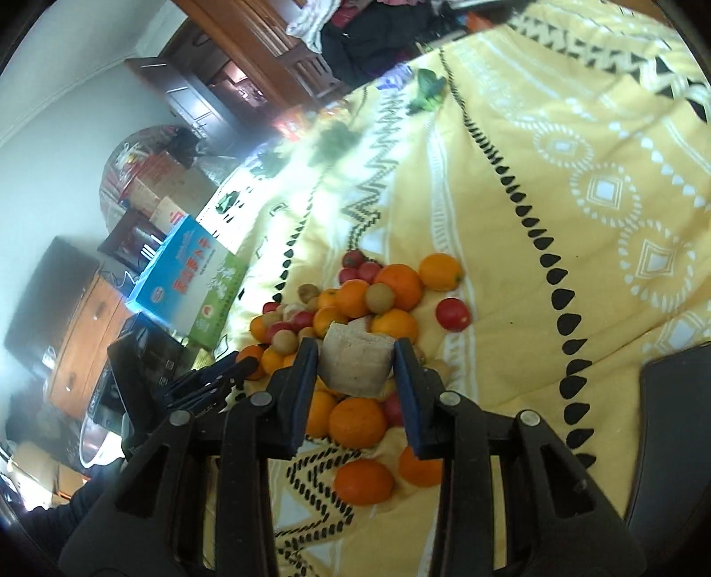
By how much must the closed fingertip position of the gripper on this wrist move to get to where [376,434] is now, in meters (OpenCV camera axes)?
(0.017, 0.070, 0.040)

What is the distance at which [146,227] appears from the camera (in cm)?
158.6

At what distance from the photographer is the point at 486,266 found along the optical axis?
8.12 inches

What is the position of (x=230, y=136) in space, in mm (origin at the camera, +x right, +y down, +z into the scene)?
(-1163, -1409, 2188)

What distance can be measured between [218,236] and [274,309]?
468 mm

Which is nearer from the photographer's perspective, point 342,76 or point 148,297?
point 148,297

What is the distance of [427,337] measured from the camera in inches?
8.36

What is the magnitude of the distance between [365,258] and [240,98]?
10.809ft

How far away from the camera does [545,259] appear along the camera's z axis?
0.168m

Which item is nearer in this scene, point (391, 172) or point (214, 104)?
point (391, 172)

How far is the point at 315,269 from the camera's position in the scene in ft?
1.188

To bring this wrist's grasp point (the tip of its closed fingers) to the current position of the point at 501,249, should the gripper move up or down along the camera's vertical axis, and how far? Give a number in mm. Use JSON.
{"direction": "up", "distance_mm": 64}

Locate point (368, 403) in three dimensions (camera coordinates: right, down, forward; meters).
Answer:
(0.013, 0.087, 0.182)

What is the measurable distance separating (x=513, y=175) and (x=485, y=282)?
14.2 cm

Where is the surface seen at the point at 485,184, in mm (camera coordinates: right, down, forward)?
(149, -108, 261)

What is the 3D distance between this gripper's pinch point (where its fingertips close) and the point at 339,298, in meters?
0.114

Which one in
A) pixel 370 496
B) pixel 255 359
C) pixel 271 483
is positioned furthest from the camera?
pixel 255 359

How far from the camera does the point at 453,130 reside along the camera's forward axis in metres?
0.359

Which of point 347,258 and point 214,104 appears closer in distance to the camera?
point 347,258

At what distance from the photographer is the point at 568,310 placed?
136 millimetres

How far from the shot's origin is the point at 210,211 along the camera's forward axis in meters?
0.958

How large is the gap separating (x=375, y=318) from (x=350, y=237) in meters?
0.142

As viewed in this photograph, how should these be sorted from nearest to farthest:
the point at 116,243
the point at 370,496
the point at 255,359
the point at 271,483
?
the point at 370,496, the point at 271,483, the point at 255,359, the point at 116,243

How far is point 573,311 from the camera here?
0.134m

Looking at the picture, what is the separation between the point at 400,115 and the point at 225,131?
2.352 metres

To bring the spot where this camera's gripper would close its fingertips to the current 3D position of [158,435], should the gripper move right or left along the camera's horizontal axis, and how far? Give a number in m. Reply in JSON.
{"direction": "left", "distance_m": 0.059}

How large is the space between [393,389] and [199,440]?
149mm
